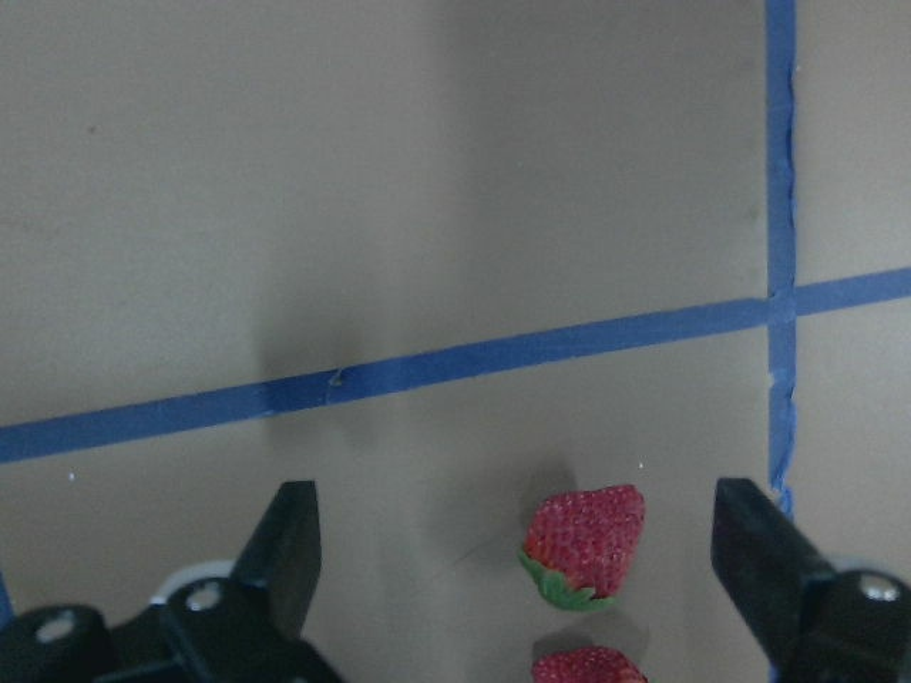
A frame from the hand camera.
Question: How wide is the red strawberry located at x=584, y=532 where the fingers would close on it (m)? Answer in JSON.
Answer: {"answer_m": 0.029}

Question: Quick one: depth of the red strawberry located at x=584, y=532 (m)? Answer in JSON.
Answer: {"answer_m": 0.182}

